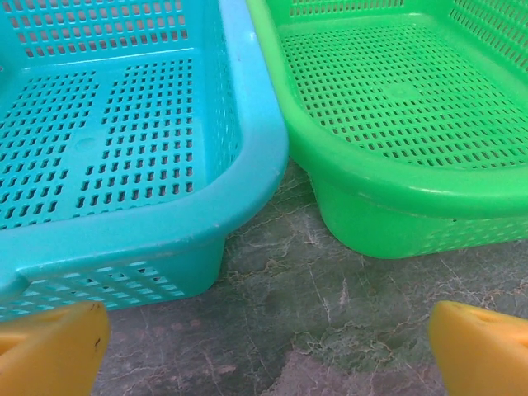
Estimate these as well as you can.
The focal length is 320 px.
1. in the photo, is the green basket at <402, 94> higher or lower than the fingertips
In the photo, the green basket at <402, 94> appears higher than the fingertips.
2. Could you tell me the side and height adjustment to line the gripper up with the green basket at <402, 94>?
Go 4.6 inches right and 1.2 inches up.
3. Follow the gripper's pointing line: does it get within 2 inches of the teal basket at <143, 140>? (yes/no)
no
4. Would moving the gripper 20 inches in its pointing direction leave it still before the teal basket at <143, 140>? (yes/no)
no
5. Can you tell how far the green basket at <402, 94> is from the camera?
That's 11.0 inches.
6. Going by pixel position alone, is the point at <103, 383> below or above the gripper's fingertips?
The point at <103, 383> appears below the gripper's fingertips in the picture.
